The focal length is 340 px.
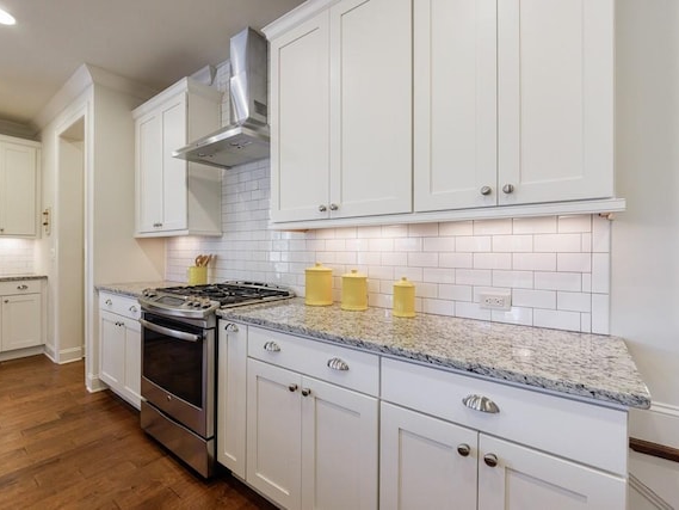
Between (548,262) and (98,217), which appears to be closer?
(548,262)

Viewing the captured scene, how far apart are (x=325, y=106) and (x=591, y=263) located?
138 centimetres

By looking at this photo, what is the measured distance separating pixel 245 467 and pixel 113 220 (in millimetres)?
2550

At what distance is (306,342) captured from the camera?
1.43m

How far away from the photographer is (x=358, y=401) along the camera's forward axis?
4.14 feet

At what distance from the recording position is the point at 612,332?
1.29 meters

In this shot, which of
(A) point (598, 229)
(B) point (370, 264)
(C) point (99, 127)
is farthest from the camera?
(C) point (99, 127)

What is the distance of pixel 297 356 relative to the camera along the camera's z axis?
4.78 feet

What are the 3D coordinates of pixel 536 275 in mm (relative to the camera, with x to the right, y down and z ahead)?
(832, 86, 1462)

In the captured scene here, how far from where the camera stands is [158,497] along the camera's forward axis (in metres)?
1.71

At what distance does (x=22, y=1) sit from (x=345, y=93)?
7.37ft

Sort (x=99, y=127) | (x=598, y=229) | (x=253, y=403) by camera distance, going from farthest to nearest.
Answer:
(x=99, y=127)
(x=253, y=403)
(x=598, y=229)

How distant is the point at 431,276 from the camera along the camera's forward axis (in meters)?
1.75

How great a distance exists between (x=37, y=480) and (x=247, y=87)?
2614 mm

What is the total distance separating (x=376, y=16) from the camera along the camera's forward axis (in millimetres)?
1566

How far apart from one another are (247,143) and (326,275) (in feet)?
3.29

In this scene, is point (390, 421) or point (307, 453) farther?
point (307, 453)

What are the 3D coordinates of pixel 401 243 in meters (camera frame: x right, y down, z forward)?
(0.33, -0.07, 1.86)

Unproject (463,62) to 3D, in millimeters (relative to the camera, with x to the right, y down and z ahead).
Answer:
(482, -749, 1338)

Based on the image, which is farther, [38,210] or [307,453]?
[38,210]

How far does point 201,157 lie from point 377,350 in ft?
6.75

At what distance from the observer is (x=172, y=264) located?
134 inches

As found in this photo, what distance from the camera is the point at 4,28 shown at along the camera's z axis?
2.37 metres
